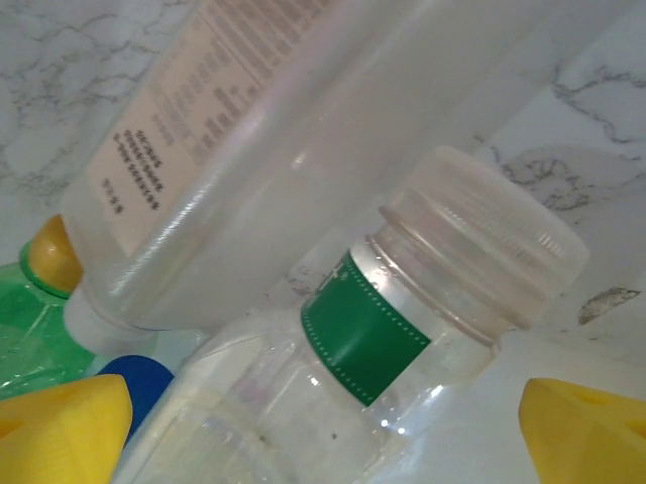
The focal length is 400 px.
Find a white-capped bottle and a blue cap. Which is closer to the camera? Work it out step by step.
White-capped bottle: at (315, 393), depth ≈ 7.8 cm
Blue cap: at (146, 377), depth ≈ 13.5 cm
Compare the depths: 7.8 < 13.5
Closer to the camera: white-capped bottle
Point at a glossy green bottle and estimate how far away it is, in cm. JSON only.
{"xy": [41, 358], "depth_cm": 14.9}
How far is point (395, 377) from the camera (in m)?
0.075
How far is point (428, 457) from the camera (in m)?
0.115
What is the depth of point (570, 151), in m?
0.104
